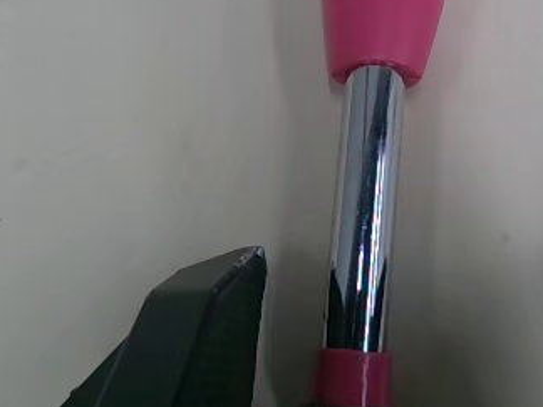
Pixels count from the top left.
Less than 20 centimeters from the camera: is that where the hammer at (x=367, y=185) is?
yep
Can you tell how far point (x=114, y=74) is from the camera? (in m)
0.117 meters from the camera.
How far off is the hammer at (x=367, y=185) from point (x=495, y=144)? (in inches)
1.0 inches
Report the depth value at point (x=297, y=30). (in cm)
Close to 11.7 centimeters.
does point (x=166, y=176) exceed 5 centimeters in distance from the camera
yep
